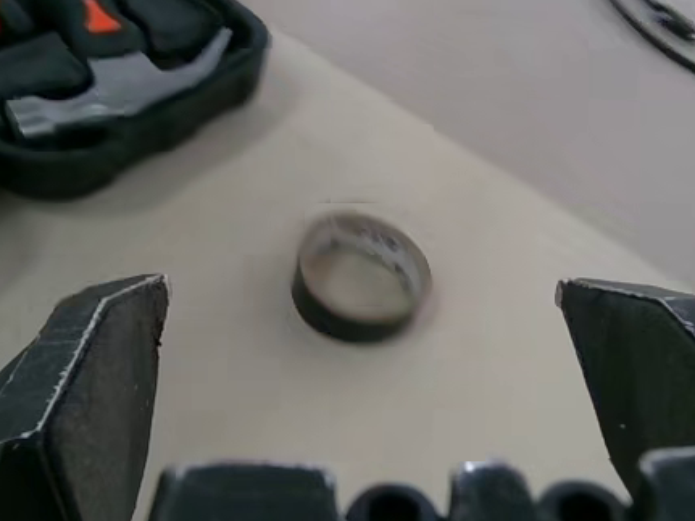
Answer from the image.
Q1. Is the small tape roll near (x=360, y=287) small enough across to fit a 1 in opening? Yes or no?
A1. no

